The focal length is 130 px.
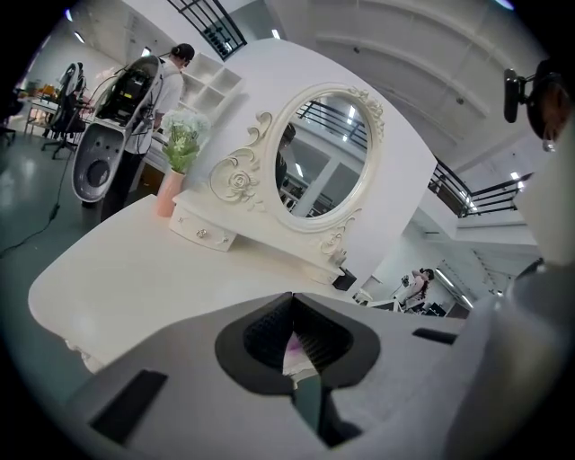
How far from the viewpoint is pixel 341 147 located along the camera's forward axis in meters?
2.801

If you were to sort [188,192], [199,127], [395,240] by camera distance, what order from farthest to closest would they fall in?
[395,240] > [188,192] > [199,127]

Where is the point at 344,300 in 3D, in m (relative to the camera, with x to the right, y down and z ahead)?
(0.272, 0.360, 0.600)

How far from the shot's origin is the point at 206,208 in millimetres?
321

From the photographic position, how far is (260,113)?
332 millimetres

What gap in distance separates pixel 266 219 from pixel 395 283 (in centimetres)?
418.1

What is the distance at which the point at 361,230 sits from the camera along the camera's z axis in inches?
28.19

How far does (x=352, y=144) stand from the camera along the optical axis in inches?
116.57

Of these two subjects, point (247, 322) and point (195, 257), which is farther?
point (195, 257)

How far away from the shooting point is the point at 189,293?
196 mm

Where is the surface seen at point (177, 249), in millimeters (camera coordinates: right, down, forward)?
(-255, 48, 255)

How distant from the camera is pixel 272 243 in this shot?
1.388 ft

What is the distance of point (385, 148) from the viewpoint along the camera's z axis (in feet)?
1.965

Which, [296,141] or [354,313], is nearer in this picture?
[354,313]

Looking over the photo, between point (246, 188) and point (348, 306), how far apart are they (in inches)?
16.84

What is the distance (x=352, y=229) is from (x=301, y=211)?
2.680 metres

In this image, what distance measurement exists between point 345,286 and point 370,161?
0.676 meters

